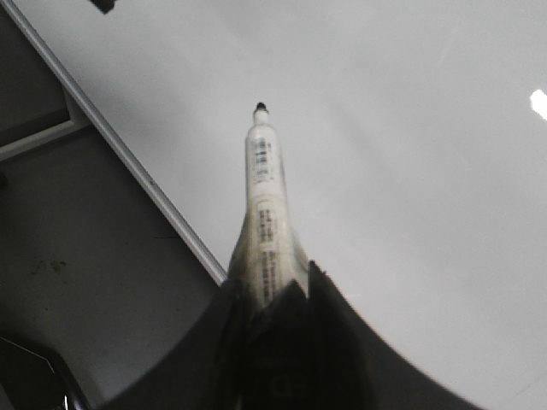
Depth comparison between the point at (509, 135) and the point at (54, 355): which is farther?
The point at (54, 355).

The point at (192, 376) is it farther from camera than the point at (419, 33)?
No.

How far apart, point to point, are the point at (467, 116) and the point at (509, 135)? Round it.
3 cm.

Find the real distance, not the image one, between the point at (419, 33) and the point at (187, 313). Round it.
92 cm.

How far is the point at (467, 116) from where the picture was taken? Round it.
29 cm.

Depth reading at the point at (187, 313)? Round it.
106 cm.

